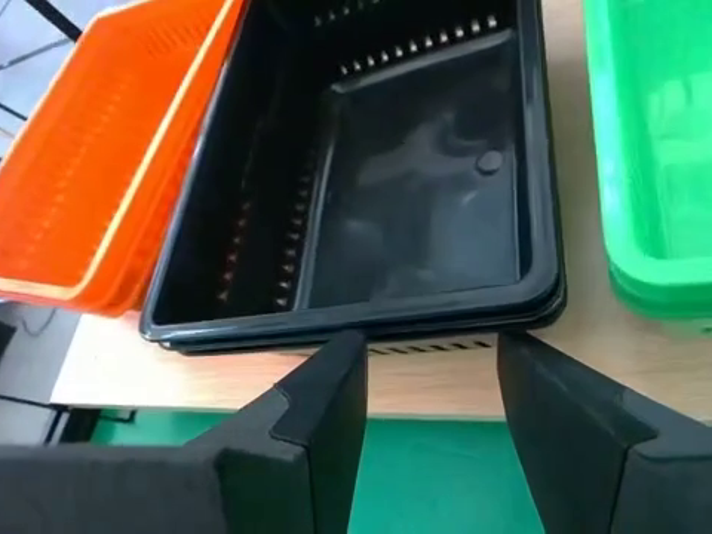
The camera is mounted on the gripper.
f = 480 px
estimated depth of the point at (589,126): 17.1 centimeters
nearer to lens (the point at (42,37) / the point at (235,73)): The point at (235,73)
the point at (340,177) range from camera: 21.8 centimeters
